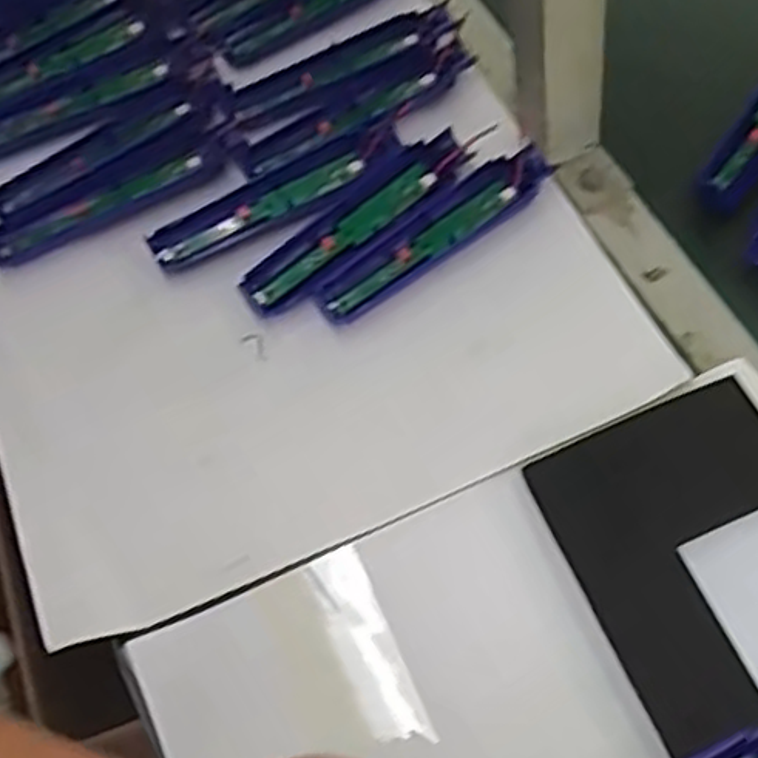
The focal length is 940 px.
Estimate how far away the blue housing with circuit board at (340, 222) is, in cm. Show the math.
Endpoints: (248, 304), (456, 140)
Actual size ≈ 16.2 cm
Size in the image = sqrt((456 - 248)^2 + (304 - 140)^2) = 265 px
Distance = focal length * actual size / size in the image = 940 * 16.2 / 265 = 57.5 cm
